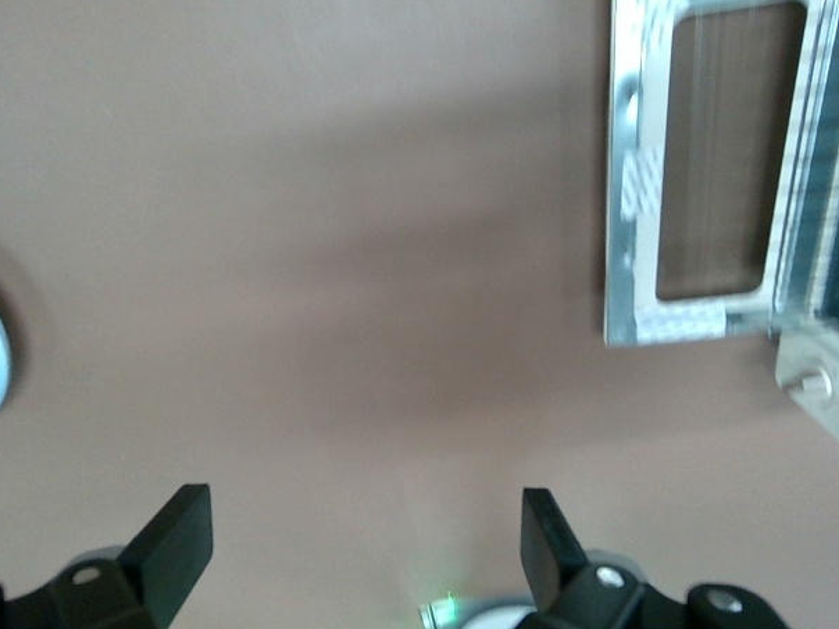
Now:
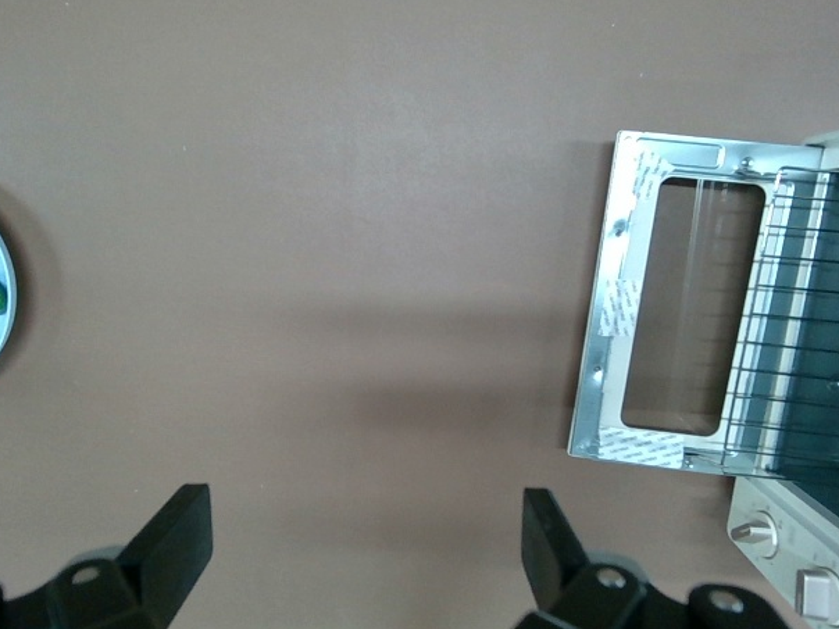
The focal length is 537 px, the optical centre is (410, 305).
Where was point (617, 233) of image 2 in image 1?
[628, 97]
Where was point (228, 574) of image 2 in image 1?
[301, 511]
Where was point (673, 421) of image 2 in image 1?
[711, 281]
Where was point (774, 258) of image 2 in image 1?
[819, 89]
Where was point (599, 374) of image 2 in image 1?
[627, 257]
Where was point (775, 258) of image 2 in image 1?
[820, 88]
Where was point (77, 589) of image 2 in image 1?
on the gripper
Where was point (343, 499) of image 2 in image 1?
[390, 427]
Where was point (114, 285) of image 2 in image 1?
[94, 281]
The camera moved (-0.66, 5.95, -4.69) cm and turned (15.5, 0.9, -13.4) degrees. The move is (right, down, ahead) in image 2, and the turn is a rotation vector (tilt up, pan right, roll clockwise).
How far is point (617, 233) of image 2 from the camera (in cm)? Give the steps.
Same point in image 1: (628, 97)
Lens distortion: small
Without the rotation = (628, 97) rotated by (-15.5, -0.9, 13.4) degrees = (631, 302)
Shift in y = 302 - 233 = 69 px
Pixels from centre = 302 - 305 = -3 px
Depth = (focal length * move down - pixels from centre * move ahead) / shift = (537 * 5.95 - (-3) * (-4.69)) / 69 = (3195.15 - 14.07) / 69 = 3181.08 / 69 = 46.1 cm
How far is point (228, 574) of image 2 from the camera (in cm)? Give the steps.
Same point in image 1: (301, 511)
Lens distortion: small
Without the rotation = (301, 511) rotated by (-15.5, -0.9, 13.4) degrees = (204, 662)
Shift in y = 662 - 574 = 88 px
Pixels from centre = 662 - 305 = 357 px
Depth = (focal length * move down - pixels from centre * move ahead) / shift = (537 * 5.95 - 357 * (-4.69)) / 88 = (3195.15 - (-1674.33)) / 88 = 4869.48 / 88 = 55.3 cm
